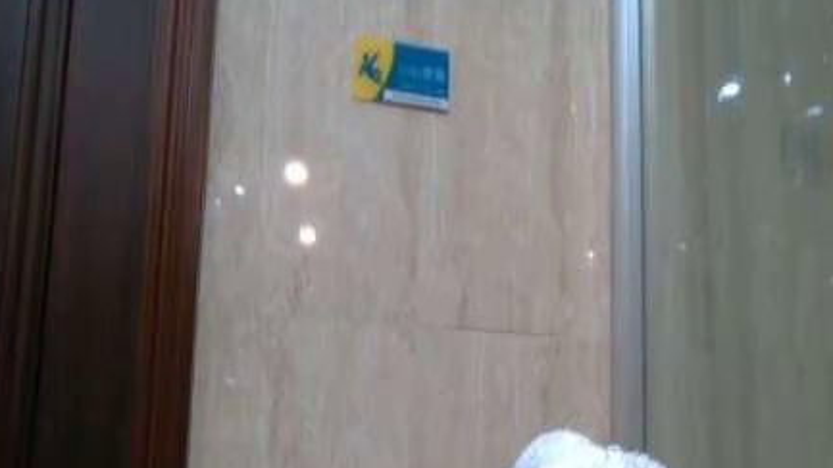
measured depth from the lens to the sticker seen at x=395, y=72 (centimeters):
78
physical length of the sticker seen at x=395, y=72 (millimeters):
118
